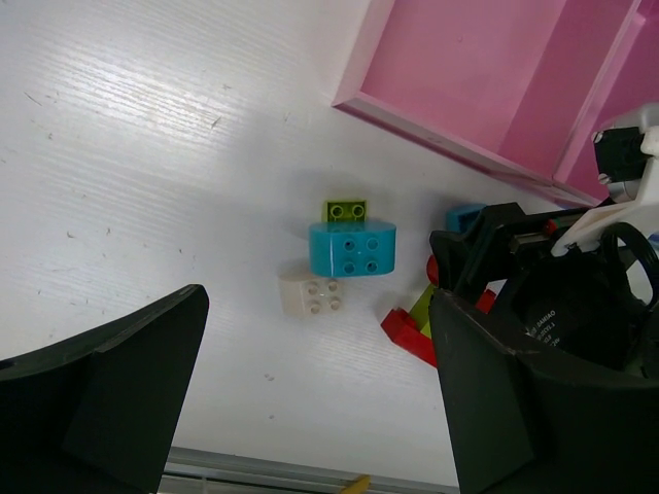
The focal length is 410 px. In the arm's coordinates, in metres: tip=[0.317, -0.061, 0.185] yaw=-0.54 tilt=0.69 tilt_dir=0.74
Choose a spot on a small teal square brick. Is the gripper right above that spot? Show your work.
Small teal square brick: at (348, 247)
Going straight down, the gripper lands at: (272, 223)
Error right in the picture ≈ 0.046 m
Error up in the picture ≈ -0.009 m
Picture right, in the arm's axes = (cos(yaw), sin(yaw)) = (cos(-0.54), sin(-0.54)) = (0.858, -0.514)
Picture up, in the arm's axes = (-sin(yaw), cos(yaw)) = (0.514, 0.858)
Move = error right * picture right + error up * picture up = 0.046 * (0.858, -0.514) + (-0.009) * (0.514, 0.858) = (0.035, -0.031) m
Goal = tip + move = (0.317, -0.061) + (0.035, -0.031) = (0.352, -0.092) m
Length of the move = sqrt(0.035^2 + (-0.031)^2) = 0.047 m
Lined up (within 0.02 m)? 0.047 >= 0.02, so no
